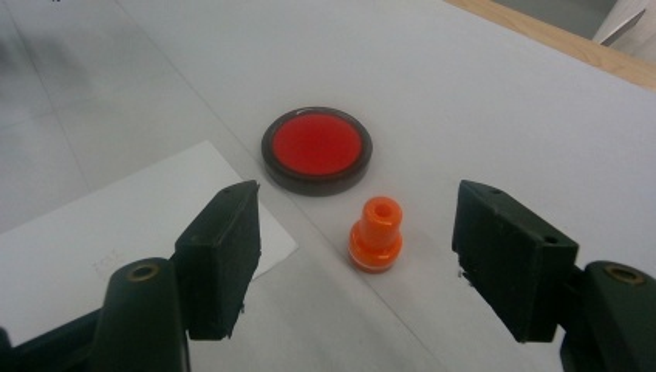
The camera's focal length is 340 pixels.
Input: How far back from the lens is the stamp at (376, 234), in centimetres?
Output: Around 15.1 centimetres
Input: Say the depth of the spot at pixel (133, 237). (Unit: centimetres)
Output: Around 18.0 centimetres
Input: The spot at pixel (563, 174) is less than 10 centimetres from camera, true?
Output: Nope
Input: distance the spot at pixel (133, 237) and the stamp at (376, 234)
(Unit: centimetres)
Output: Around 12.9 centimetres
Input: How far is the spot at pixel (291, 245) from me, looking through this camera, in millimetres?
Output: Around 180 millimetres
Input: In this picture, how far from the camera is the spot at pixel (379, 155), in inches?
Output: Around 8.8 inches
